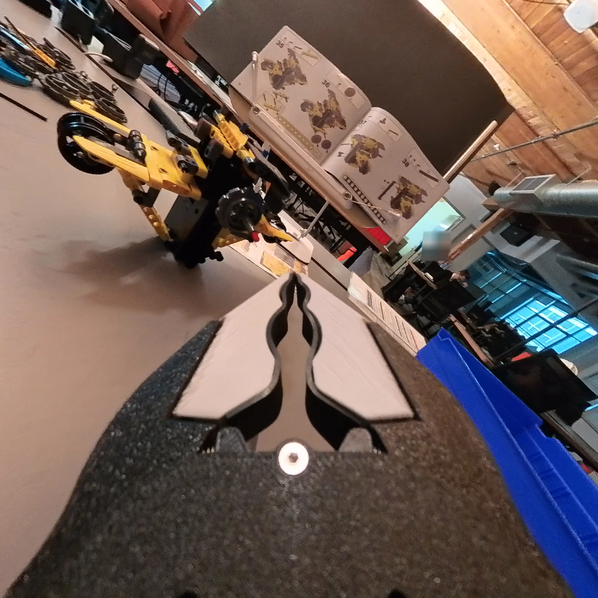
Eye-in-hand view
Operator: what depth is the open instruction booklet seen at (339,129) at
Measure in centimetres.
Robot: 39.3
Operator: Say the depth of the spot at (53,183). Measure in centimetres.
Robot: 20.6
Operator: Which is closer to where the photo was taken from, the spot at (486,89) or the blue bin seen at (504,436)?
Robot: blue bin seen at (504,436)
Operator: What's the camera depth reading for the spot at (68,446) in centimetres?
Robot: 10.8
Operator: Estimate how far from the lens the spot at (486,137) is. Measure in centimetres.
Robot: 41.2
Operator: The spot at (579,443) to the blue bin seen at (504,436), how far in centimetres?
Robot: 294.8
